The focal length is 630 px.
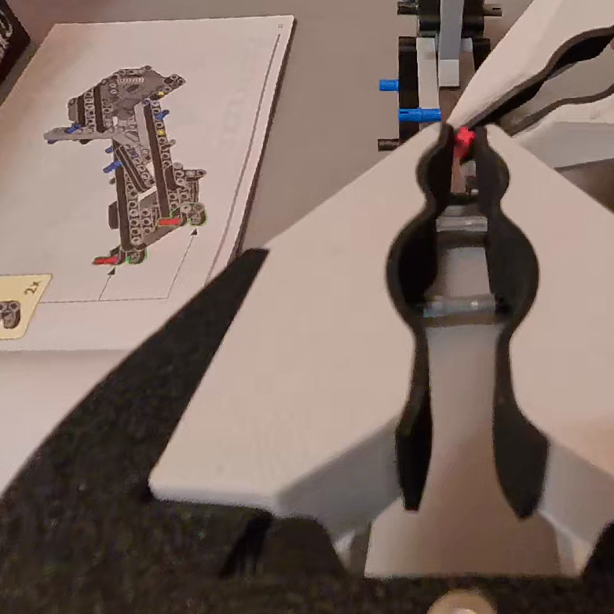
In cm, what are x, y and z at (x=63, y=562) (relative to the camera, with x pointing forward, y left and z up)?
(7.0, 2.1, -2.2)

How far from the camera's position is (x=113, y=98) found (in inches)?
12.45

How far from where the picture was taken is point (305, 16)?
1.072 feet

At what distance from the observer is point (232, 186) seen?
27.1 cm

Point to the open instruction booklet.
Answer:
(123, 180)

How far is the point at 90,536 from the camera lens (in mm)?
72

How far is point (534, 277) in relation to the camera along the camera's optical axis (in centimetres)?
8.9

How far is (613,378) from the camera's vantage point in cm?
7.2

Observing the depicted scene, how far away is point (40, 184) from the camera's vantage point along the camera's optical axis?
0.294 m

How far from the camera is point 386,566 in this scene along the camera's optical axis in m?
0.190
